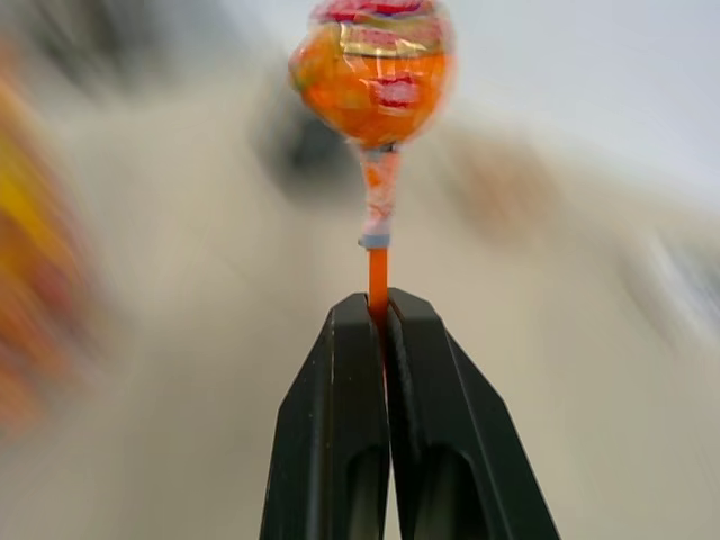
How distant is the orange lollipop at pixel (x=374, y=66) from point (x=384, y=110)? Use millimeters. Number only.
10

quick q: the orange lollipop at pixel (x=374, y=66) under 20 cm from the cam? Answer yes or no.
Yes.

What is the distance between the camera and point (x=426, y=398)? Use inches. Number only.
2.5

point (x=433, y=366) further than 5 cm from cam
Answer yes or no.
Yes.

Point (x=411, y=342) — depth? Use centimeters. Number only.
7.2

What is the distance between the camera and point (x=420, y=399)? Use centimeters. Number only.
6.3

